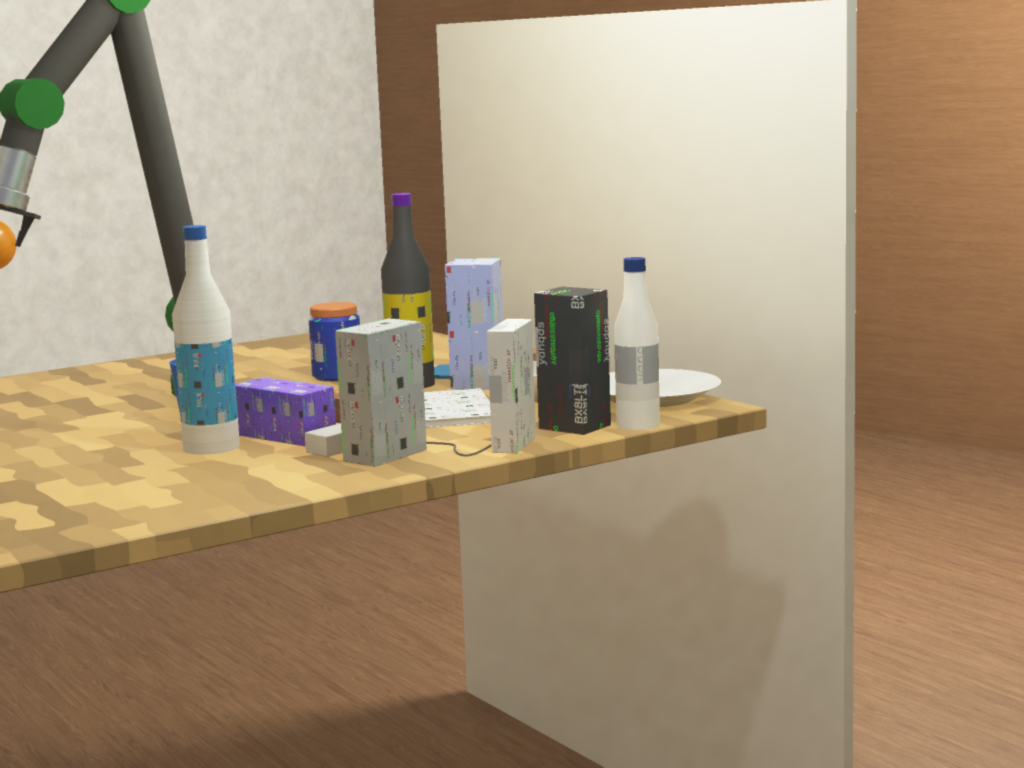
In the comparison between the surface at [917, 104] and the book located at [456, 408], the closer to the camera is the book located at [456, 408].
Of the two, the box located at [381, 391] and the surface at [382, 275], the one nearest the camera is the box located at [381, 391].
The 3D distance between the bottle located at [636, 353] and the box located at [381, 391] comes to 36 centimetres.
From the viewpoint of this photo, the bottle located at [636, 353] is 221 centimetres away.
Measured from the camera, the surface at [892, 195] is 535 centimetres away.
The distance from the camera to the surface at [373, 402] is 207 centimetres.
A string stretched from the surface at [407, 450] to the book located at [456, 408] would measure 23 centimetres.
